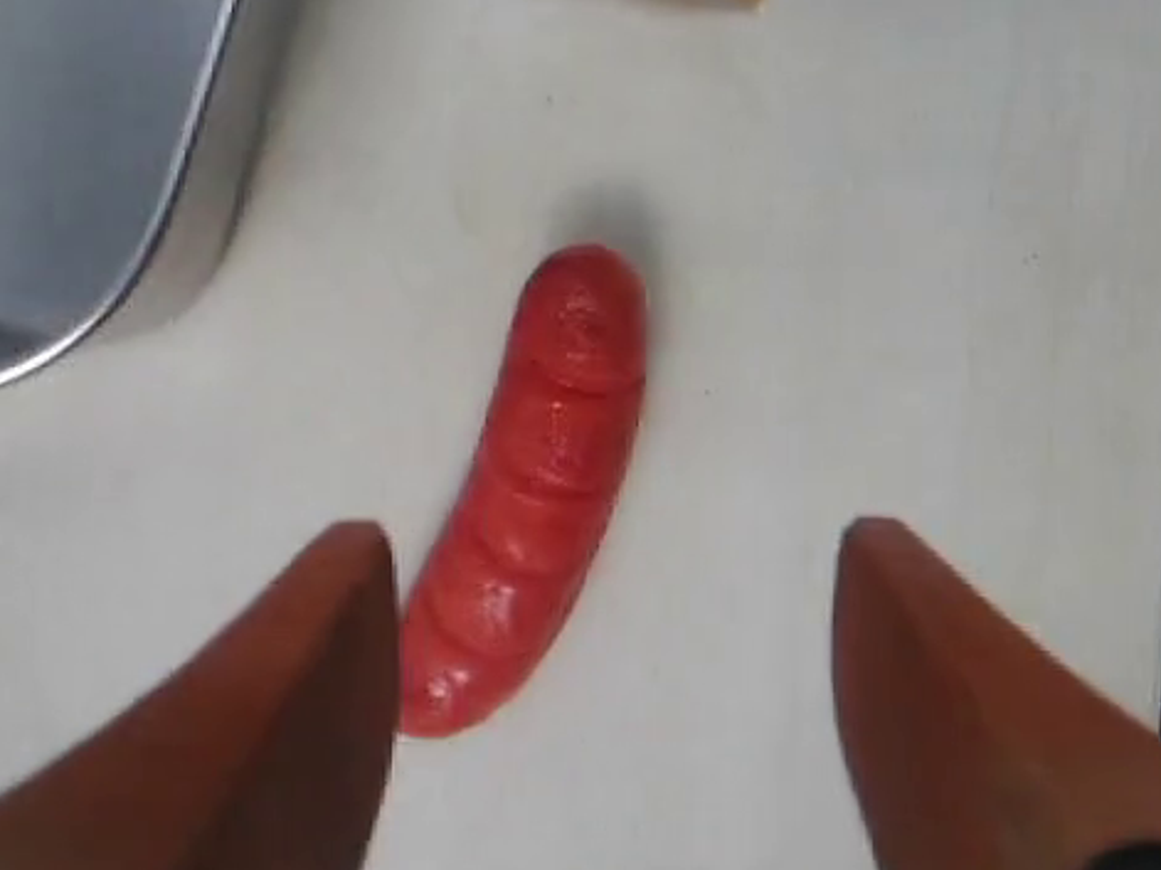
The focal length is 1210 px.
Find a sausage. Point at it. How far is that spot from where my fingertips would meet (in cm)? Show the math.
Where the fingertips would meet: at (621, 615), depth ≈ 12.0 cm
Sausage: at (499, 582), depth ≈ 21.7 cm
Ahead = object depth - fingertip depth = 21.7 - 12.0 = 9.7 cm
Right of the fingertips ≈ -2.0 cm
Down from the fingertips ≈ 2.0 cm
Straight-line distance = √(ahead² + right² + down²) = √(9.7² + (-2.0)² + 2.0²) = 10.1 cm
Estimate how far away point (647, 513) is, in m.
0.243
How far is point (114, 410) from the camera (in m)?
0.246
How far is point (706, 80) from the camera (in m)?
0.253
